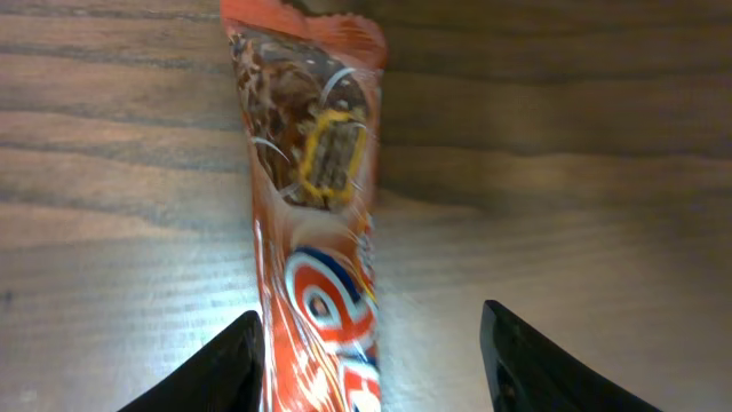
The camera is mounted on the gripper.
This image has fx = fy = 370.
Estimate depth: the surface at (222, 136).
125 millimeters
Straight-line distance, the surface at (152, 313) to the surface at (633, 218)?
184 millimeters
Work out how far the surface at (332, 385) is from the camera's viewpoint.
109 millimeters
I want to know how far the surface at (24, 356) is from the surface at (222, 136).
100 millimeters
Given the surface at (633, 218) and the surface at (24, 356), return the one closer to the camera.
the surface at (24, 356)
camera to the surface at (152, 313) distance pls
128 millimeters
